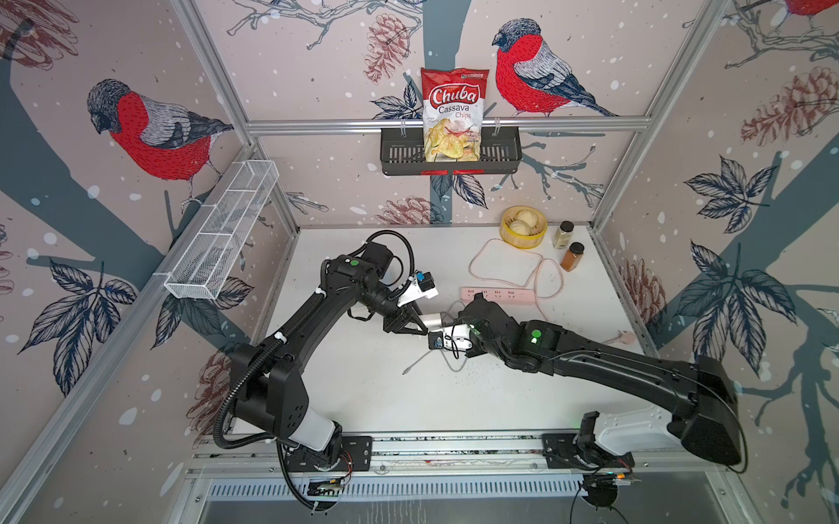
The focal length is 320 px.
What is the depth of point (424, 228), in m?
1.257
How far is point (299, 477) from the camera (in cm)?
72.5
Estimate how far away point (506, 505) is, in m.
0.690
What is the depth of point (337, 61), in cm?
83.2
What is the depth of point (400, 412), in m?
0.814
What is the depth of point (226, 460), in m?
0.752
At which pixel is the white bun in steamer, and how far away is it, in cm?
(525, 220), 117.3 cm
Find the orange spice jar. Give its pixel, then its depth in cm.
(570, 260), 105.5 cm
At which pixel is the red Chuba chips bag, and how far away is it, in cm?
(453, 99), 86.2 cm
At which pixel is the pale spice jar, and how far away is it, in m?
(561, 239), 1.118 m
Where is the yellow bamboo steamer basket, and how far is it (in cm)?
(523, 227), 112.8 cm
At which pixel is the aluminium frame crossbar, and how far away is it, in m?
(556, 125), 0.938 m
